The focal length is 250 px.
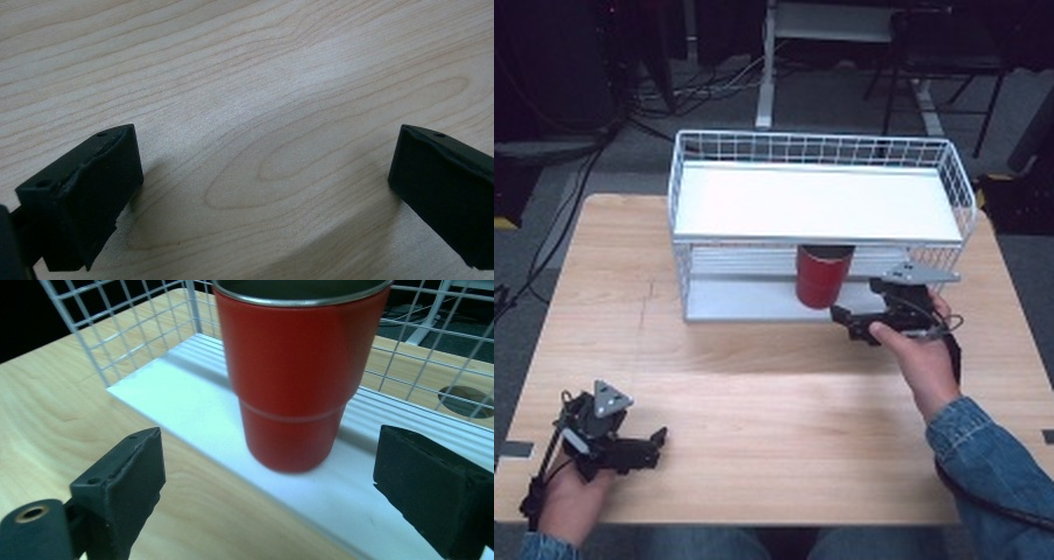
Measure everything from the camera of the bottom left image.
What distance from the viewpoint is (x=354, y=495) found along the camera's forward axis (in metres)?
0.180

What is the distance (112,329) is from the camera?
432mm

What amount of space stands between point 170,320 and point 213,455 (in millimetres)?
318

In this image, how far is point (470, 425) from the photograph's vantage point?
0.708 feet

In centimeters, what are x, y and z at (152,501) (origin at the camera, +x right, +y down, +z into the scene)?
(-3.1, 2.7, 8.4)

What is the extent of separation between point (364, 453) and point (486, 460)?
3.45 inches

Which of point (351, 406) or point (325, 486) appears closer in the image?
point (325, 486)

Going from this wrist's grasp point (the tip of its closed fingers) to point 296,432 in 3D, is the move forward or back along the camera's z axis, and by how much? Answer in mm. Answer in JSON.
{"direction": "forward", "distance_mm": 42}

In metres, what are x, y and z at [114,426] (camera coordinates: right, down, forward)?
(-0.140, 0.006, 0.269)

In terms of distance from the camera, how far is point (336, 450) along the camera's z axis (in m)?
0.207

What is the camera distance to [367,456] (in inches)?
7.91

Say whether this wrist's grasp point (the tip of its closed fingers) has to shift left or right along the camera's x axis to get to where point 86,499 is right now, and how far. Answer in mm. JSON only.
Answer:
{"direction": "left", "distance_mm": 46}

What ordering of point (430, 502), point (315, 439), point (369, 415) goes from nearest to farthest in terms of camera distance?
1. point (430, 502)
2. point (315, 439)
3. point (369, 415)

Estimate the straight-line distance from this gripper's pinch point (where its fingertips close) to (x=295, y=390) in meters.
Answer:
0.033

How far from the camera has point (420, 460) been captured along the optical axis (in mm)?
72

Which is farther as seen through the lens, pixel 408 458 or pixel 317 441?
pixel 317 441

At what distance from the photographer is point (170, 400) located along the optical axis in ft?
0.898

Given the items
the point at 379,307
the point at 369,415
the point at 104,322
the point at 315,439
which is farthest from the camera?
the point at 104,322

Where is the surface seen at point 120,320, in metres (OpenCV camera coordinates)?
(-0.226, -0.181, 0.453)

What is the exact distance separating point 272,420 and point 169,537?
0.386 ft

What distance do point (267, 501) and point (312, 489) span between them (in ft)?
0.122

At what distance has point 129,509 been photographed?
0.069m

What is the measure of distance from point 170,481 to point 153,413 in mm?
82

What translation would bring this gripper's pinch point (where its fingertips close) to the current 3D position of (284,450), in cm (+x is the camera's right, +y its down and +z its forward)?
(1.7, 1.2, 5.9)

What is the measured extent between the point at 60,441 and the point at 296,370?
262 millimetres

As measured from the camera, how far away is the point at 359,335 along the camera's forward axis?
4.47 inches

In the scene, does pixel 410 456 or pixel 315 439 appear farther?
pixel 315 439
